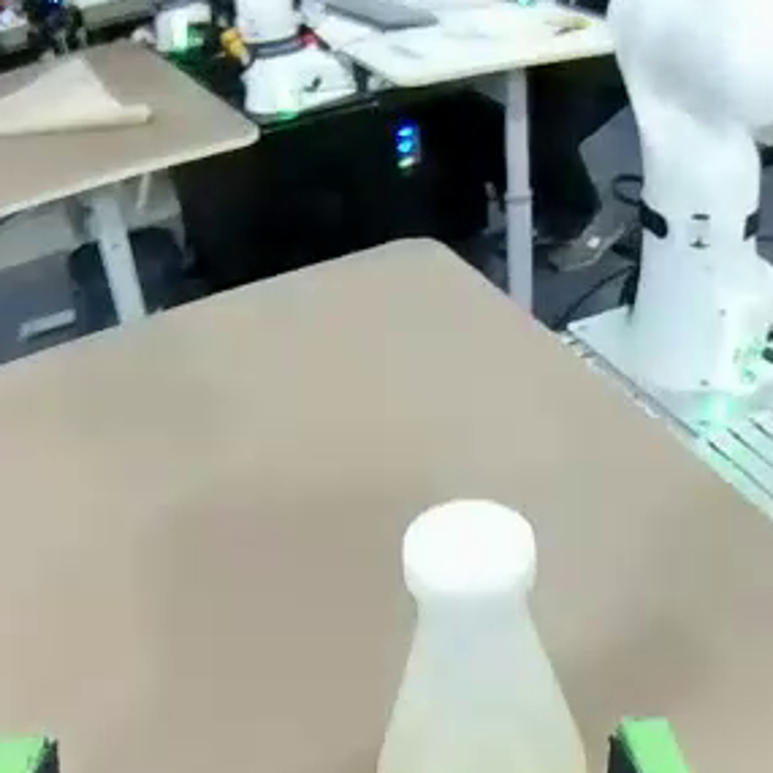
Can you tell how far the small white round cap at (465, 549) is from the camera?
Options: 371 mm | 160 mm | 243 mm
371 mm
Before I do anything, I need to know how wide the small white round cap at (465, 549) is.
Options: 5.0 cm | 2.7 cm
5.0 cm
